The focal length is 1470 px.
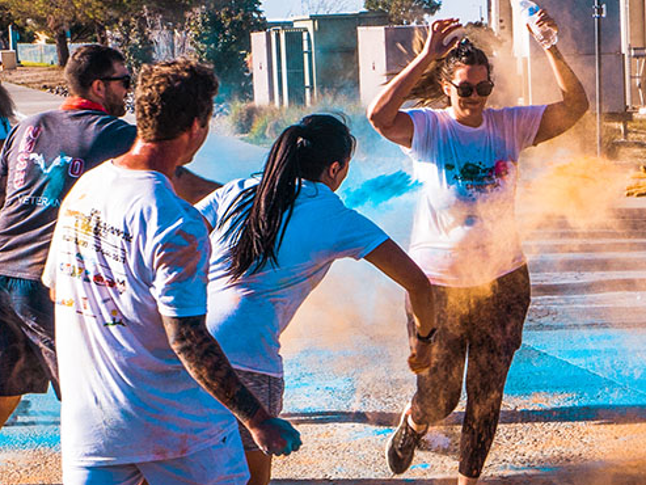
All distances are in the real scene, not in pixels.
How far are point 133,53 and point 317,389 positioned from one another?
1582 inches

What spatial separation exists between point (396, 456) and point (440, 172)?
3.95 ft

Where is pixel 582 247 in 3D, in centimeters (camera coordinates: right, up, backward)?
(252, -5, -1413)

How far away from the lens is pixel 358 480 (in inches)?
249

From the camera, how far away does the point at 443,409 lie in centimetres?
563

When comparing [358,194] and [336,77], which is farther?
[336,77]

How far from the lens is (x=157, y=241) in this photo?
143 inches

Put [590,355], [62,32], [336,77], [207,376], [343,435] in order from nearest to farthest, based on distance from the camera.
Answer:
[207,376] → [343,435] → [590,355] → [336,77] → [62,32]

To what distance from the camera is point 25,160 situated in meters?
5.38

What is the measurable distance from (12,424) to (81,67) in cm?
288

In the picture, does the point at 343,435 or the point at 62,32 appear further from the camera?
the point at 62,32

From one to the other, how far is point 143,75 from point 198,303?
0.68m

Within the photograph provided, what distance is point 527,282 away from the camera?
5508 mm

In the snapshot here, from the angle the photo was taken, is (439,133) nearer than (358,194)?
Yes

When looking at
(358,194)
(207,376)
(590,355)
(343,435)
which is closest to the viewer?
(207,376)

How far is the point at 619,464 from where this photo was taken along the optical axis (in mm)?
6363

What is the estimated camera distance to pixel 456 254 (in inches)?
213

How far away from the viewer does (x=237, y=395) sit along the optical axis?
3.67 m

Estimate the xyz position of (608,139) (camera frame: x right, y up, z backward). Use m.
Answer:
(4.54, 1.64, -23.06)

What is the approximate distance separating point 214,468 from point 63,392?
493 mm

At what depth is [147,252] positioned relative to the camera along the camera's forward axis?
366 centimetres

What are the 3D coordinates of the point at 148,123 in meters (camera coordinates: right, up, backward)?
(-0.44, 0.30, -3.79)

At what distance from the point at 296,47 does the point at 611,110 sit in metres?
7.96
